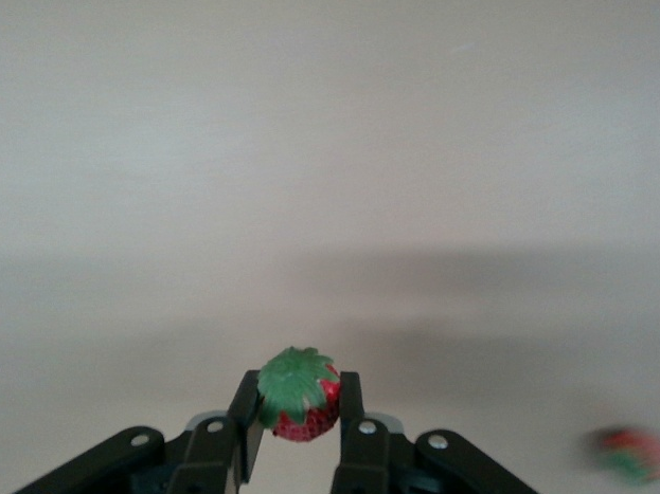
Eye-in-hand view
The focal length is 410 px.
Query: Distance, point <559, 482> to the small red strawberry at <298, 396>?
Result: 25.2 cm.
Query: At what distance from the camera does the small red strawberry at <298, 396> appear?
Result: 13.4 cm.
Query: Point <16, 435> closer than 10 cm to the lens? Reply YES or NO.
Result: NO.
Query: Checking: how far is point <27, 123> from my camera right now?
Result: 26.3 cm.
